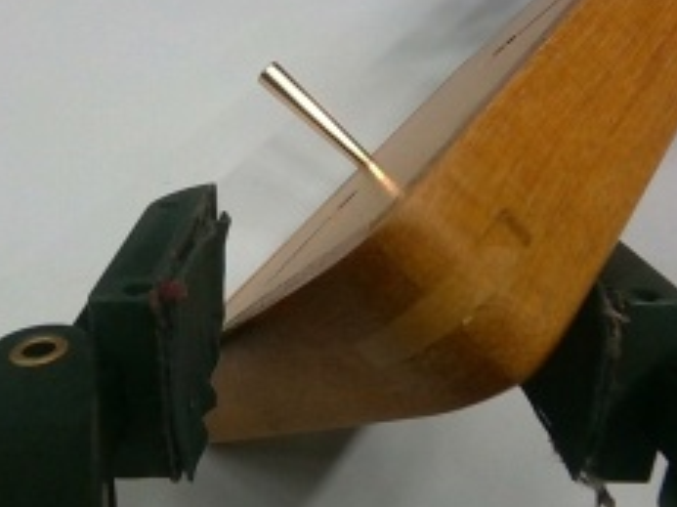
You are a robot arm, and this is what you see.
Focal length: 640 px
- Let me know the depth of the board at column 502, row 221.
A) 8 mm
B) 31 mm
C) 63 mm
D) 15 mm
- C)
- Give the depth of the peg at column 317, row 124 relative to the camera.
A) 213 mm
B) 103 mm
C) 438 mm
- A)
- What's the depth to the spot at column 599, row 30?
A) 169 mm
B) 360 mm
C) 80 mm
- C)
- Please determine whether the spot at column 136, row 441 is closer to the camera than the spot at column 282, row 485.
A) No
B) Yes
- B)
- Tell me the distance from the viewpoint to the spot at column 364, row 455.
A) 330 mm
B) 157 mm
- B)
